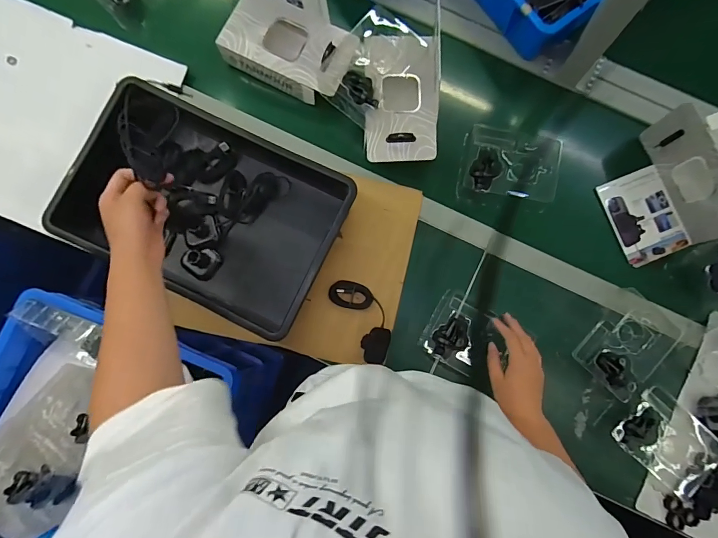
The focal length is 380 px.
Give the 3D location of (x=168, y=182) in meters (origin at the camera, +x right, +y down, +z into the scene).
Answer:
(-0.236, -0.107, 0.496)

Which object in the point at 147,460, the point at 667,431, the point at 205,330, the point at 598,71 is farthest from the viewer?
the point at 205,330

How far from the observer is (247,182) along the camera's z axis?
27.39 inches

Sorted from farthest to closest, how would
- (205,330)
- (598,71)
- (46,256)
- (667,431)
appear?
(46,256), (205,330), (598,71), (667,431)

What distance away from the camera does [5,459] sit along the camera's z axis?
657 mm

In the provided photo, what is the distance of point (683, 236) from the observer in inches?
26.14

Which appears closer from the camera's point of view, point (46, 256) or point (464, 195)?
point (464, 195)

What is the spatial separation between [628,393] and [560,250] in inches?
11.30

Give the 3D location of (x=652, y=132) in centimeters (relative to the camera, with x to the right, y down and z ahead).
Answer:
(51.4, -23.9, 65.1)

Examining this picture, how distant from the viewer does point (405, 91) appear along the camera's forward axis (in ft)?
2.210

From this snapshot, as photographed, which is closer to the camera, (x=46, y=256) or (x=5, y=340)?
(x=5, y=340)

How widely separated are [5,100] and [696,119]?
3.897ft

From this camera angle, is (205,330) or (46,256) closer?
(205,330)

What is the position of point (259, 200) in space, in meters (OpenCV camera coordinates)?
(-0.172, -0.119, 0.684)

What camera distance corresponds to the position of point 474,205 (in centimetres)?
68.7

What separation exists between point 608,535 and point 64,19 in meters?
1.077

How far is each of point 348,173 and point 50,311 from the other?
1.934ft

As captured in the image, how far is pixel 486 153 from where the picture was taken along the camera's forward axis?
0.657 m

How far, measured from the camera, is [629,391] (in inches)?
23.11

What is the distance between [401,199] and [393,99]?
0.174 metres

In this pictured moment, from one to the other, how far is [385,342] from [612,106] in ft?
1.964

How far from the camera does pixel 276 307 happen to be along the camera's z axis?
684 millimetres

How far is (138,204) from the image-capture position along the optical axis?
460 millimetres
